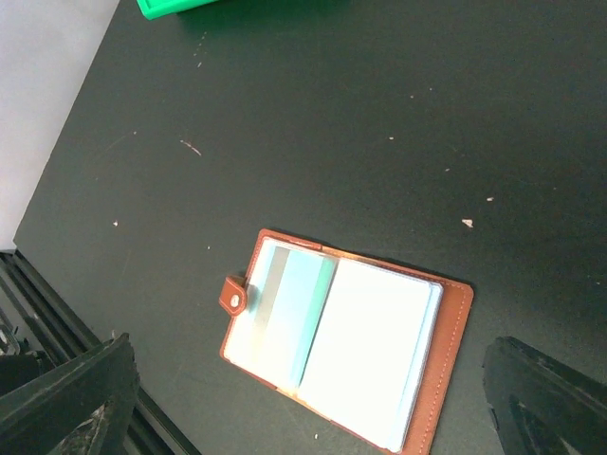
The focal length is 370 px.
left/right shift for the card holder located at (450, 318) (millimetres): 79 to the right
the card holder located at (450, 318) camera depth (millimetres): 206
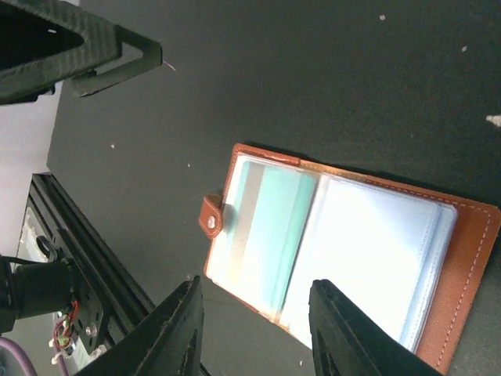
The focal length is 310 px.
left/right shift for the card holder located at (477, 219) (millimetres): 94 to the right
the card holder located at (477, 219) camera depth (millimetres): 128
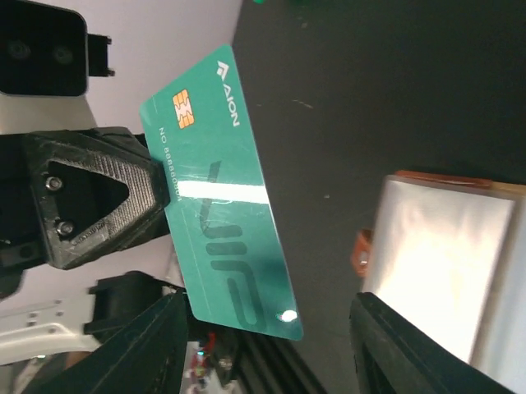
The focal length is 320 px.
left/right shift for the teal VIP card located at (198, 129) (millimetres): 22 to the left
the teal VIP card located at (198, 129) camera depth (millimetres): 101
